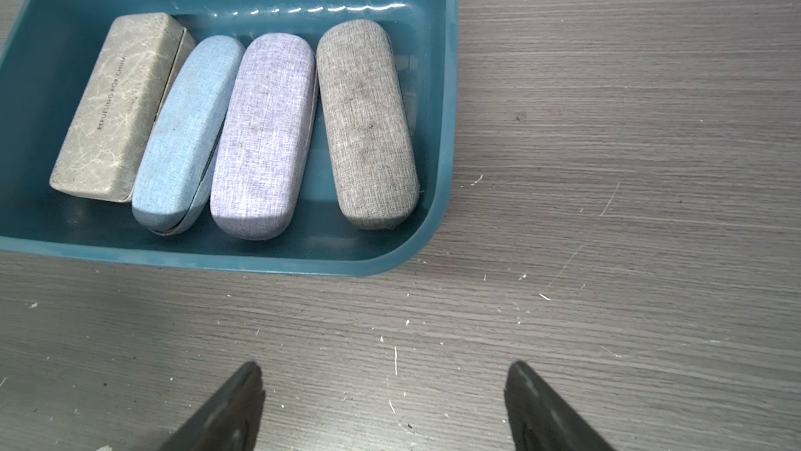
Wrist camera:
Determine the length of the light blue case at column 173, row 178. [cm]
14.6 cm
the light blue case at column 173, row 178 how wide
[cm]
5.0 cm
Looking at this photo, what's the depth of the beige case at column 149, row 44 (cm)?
25.4 cm
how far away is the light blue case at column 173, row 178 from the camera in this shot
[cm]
21.9 cm
